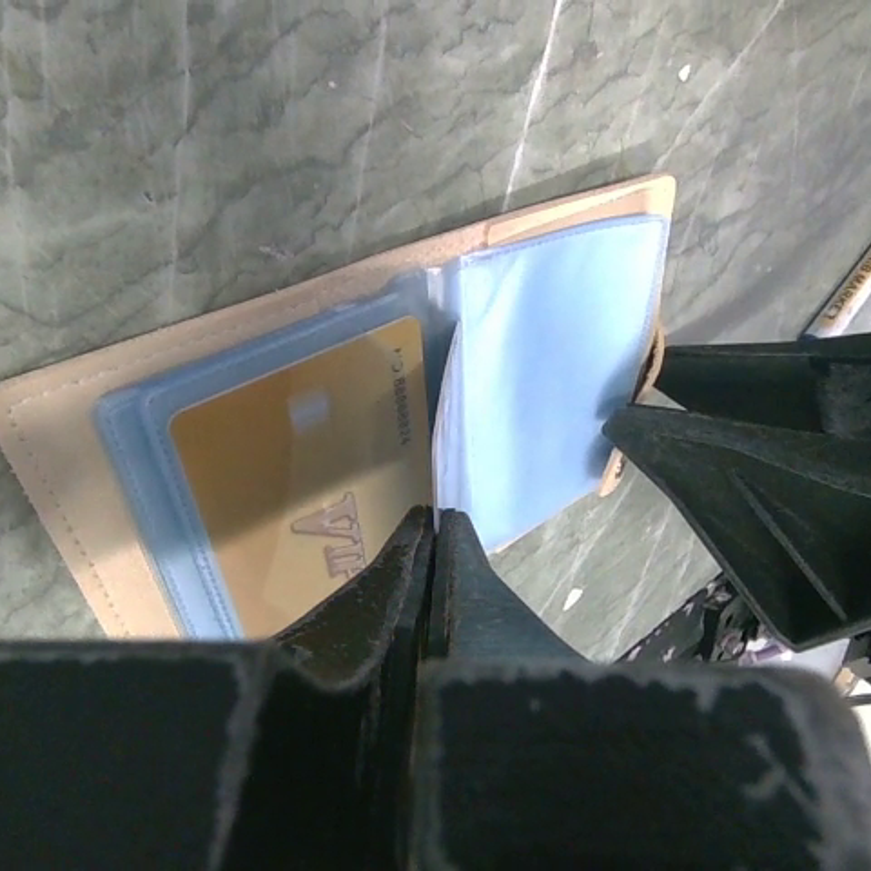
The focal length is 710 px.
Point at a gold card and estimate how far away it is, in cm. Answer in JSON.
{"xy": [303, 461], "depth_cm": 14.3}
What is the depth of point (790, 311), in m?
0.277
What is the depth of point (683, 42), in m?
0.173
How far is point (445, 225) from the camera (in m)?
0.154
